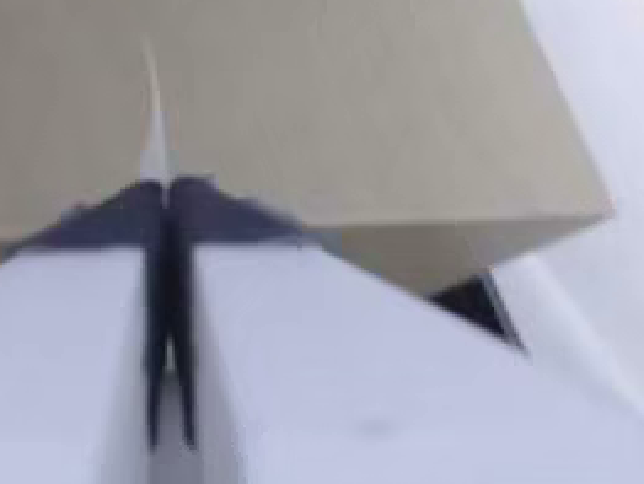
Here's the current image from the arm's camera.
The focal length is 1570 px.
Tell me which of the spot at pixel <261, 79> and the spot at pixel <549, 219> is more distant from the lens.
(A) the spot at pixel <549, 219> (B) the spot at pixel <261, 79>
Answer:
(A)
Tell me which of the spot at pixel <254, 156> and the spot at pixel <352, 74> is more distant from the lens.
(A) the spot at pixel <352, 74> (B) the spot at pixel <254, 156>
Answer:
(A)
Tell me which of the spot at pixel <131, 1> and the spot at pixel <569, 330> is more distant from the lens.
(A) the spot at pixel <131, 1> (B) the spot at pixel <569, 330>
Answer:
(B)
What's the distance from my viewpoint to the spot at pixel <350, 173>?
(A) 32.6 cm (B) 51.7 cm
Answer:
(A)
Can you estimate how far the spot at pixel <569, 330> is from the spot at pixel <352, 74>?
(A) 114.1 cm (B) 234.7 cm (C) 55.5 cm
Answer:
(C)
